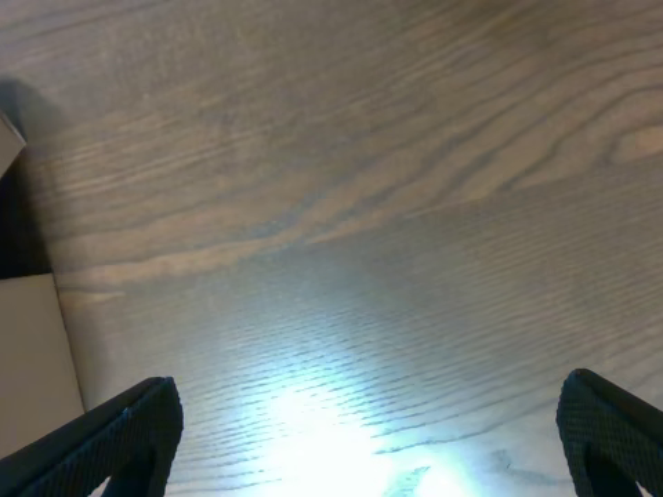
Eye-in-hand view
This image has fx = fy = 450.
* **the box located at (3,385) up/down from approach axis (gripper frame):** Down: 0.126 metres.
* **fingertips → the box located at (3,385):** 0.302 metres.
